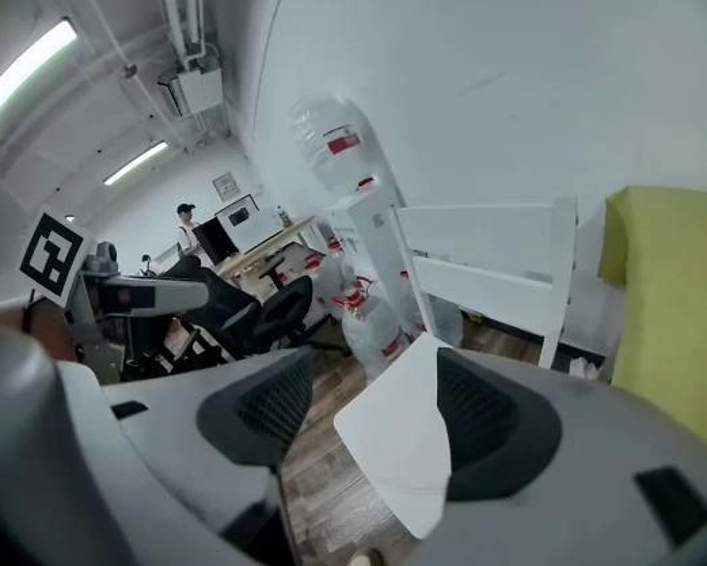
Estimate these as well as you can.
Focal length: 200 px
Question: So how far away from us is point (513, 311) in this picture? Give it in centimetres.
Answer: Depth: 32.7 centimetres.

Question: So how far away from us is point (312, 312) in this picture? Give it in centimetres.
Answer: It's 172.2 centimetres away.

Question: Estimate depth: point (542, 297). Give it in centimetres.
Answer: It's 26.2 centimetres away.

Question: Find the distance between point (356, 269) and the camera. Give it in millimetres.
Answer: That's 1273 millimetres.

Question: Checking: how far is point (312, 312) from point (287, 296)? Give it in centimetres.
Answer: 47.5 centimetres

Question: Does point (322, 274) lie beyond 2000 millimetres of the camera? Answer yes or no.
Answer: No

